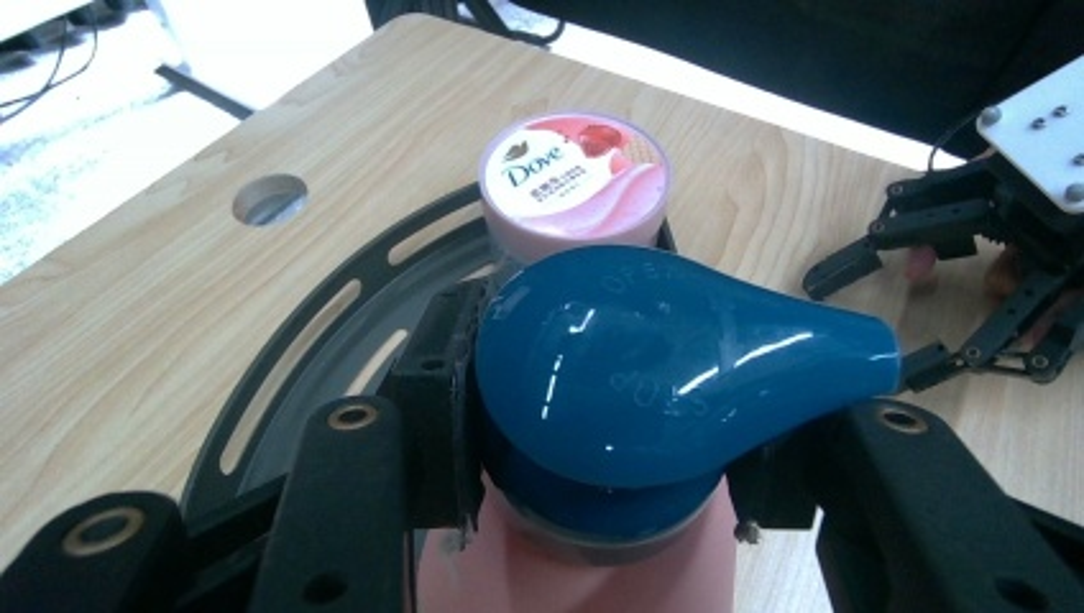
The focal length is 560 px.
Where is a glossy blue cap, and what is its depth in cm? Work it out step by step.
Position in the image: (665, 371)
Edge pixels: (482, 331), (819, 416)
Apparent size = √((819 − 482)² + (416 − 331)²) = 348 px
True size ≈ 4.9 cm
Depth = focal length × true size ÷ apparent size = 560 × 4.9 ÷ 348 = 7.9 cm
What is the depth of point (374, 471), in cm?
6.2
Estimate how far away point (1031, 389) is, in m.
0.281
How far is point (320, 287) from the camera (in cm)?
27.5
